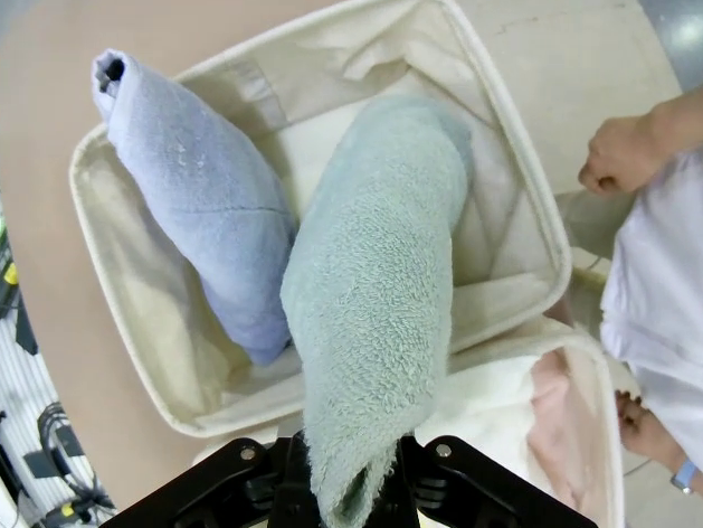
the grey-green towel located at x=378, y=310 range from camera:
4 in
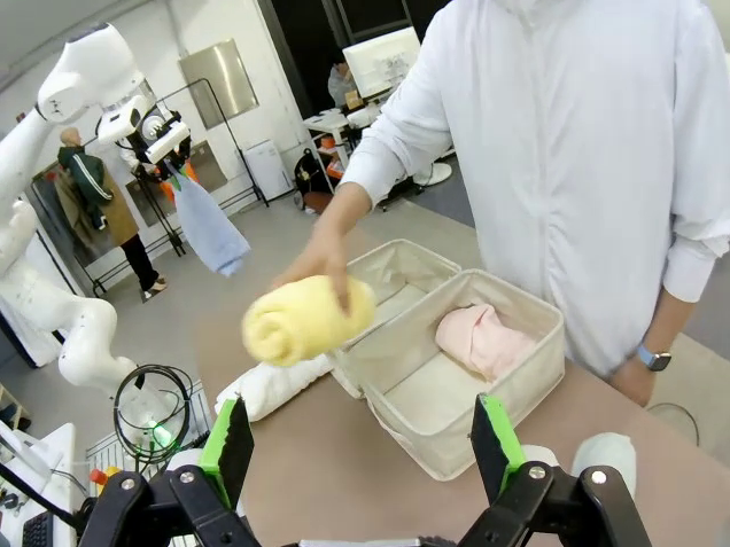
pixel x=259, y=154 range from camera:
163 in
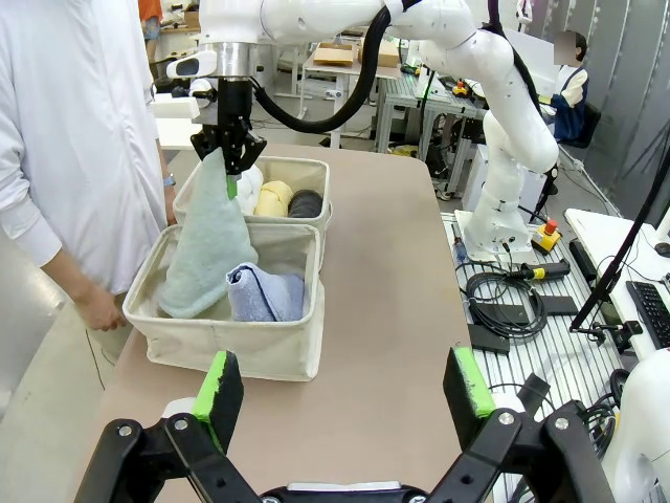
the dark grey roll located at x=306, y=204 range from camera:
30 in
